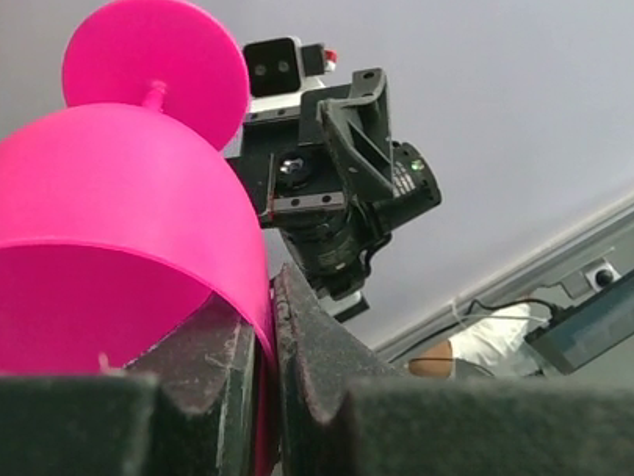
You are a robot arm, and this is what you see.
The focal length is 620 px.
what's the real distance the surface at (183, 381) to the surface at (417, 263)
83.0 centimetres
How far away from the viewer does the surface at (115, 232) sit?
9.3 centimetres
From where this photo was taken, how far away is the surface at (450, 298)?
91.0 centimetres
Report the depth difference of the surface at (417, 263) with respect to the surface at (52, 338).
74.4 centimetres
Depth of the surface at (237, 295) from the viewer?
10.5 centimetres
